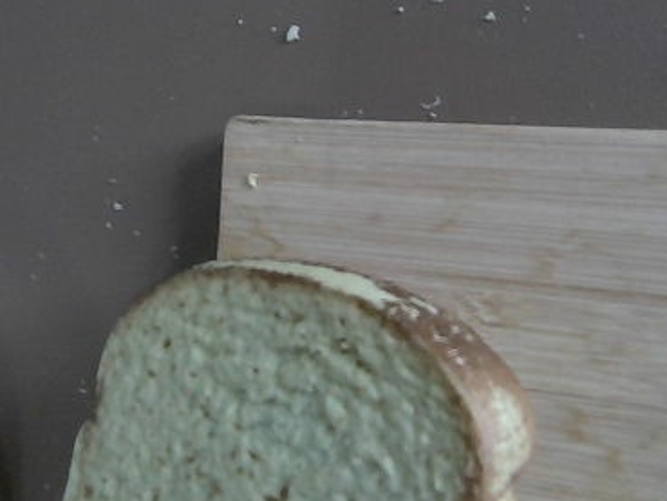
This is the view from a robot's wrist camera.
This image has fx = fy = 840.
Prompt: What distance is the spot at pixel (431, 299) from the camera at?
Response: 211 mm

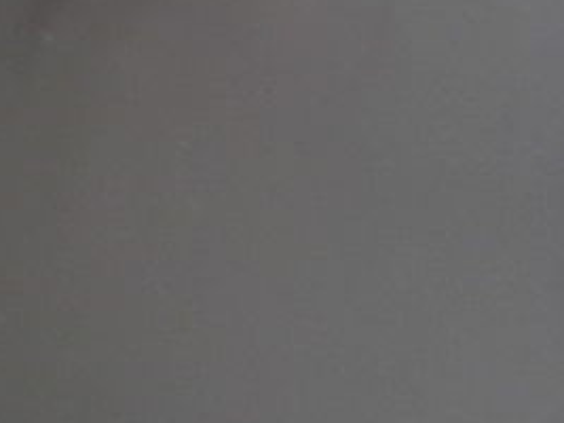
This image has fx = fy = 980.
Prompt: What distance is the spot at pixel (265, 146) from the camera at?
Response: 356 mm

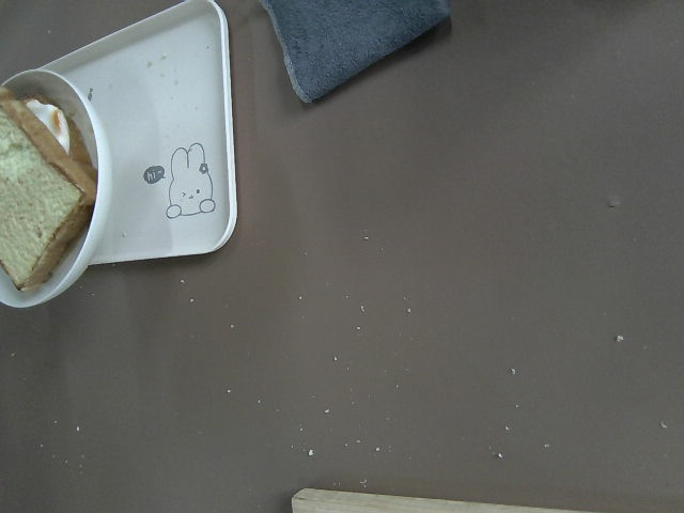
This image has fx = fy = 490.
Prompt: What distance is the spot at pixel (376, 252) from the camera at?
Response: 352 mm

